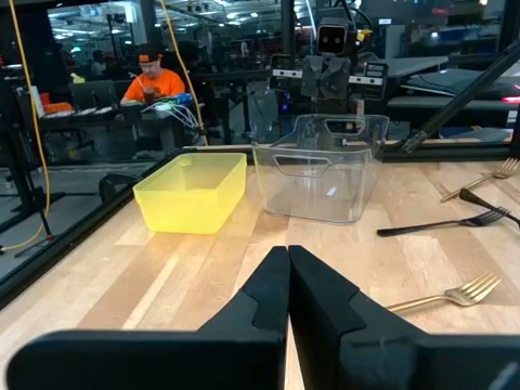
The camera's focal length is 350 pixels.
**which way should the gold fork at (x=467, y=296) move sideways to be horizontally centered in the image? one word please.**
left

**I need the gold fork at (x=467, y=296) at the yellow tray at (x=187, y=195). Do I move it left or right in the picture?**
left

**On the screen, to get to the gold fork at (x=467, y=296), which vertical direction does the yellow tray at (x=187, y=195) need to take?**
down

